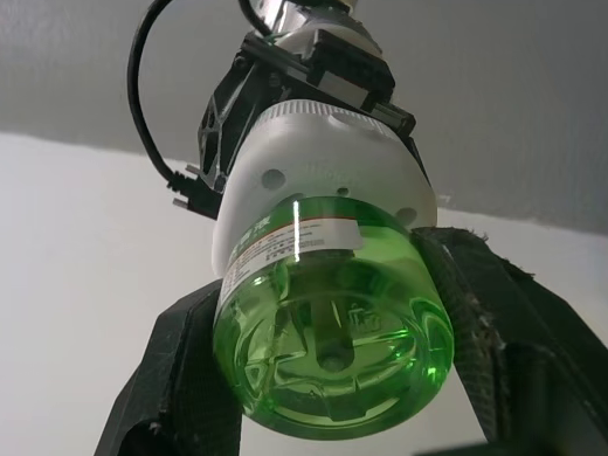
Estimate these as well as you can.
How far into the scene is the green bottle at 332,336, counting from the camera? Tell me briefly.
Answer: Along the camera's viewing axis, the green bottle at 332,336 is 0.080 meters out.
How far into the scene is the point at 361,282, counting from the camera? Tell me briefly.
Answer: Along the camera's viewing axis, the point at 361,282 is 0.077 meters out.
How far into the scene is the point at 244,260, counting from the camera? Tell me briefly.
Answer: Along the camera's viewing axis, the point at 244,260 is 0.086 meters out.
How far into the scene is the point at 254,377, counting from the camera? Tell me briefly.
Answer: Along the camera's viewing axis, the point at 254,377 is 0.081 meters out.
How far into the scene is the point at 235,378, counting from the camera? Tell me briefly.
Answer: Along the camera's viewing axis, the point at 235,378 is 0.081 meters out.
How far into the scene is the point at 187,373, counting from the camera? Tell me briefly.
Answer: Along the camera's viewing axis, the point at 187,373 is 0.073 meters out.
